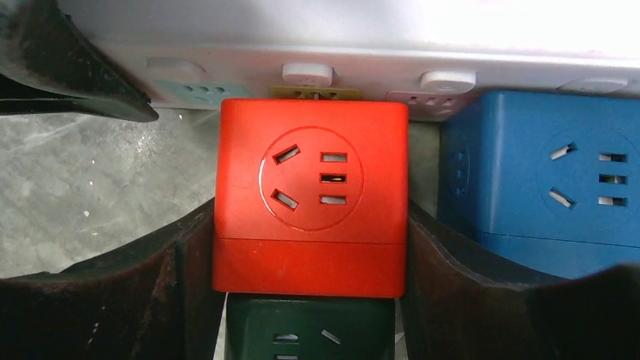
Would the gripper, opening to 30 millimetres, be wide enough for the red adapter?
No
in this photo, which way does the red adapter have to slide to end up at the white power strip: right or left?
Right
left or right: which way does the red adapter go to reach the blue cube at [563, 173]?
Right
